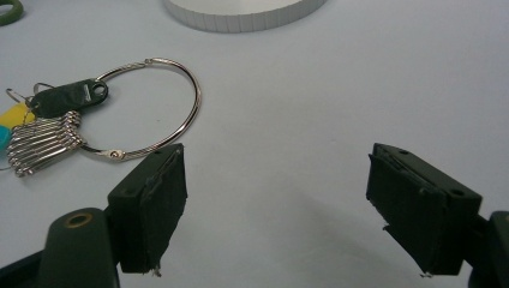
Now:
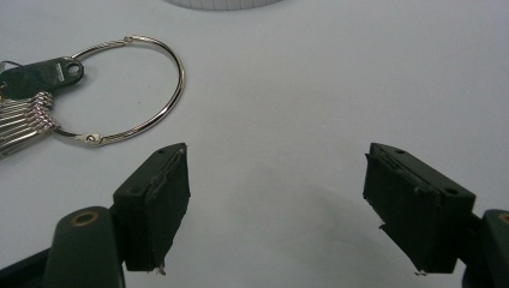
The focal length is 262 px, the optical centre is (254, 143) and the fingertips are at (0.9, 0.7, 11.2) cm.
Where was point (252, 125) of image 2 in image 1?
[264, 141]
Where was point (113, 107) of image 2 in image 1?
[134, 125]
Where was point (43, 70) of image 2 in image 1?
[73, 91]
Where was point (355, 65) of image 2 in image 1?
[363, 78]
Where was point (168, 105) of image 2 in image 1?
[186, 122]
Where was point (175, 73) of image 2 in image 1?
[191, 92]
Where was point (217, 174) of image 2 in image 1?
[231, 188]
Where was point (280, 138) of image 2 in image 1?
[290, 153]
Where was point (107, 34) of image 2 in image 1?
[129, 56]
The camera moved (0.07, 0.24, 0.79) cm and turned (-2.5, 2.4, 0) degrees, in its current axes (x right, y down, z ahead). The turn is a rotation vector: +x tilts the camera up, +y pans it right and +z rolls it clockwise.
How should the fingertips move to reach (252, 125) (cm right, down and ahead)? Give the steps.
Same point in image 1: (264, 141)
Lens distortion: small
With the camera's turn undone = (264, 141) rotated by (2.5, -2.4, 0) degrees = (253, 130)
Disparity in y = 130 - 125 = 5 px, too small to triangulate
Estimated depth ≈ 14.7 cm
Right of the camera = (x - centre x) * depth / focal length = (252 - 254) * 14.7 / 262 = -0.1 cm
Down from the camera = (y - centre y) * depth / focal length = (125 - 143) * 14.7 / 262 = -1.0 cm
Offset = (right, down, depth) - fingertips = (-0.1, -1.0, 14.7) - (0.9, 0.7, 11.2) = (-1.0, -1.7, 3.5) cm
Would closing now pinch that exact spot? no
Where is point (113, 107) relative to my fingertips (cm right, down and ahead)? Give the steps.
Same point in image 1: (134, 125)
Lens distortion: small
With the camera's turn undone = (134, 125) rotated by (2.5, -2.4, 0) degrees = (120, 113)
Disparity in x = 120 - 113 = 7 px, too small to triangulate
Estimated depth ≈ 15.8 cm
Right of the camera = (x - centre x) * depth / focal length = (113 - 254) * 15.8 / 262 = -8.5 cm
Down from the camera = (y - centre y) * depth / focal length = (107 - 143) * 15.8 / 262 = -2.2 cm
Offset = (right, down, depth) - fingertips = (-8.5, -2.2, 15.8) - (0.9, 0.7, 11.2) = (-9.4, -2.9, 4.6) cm
Would closing now pinch that exact spot? no
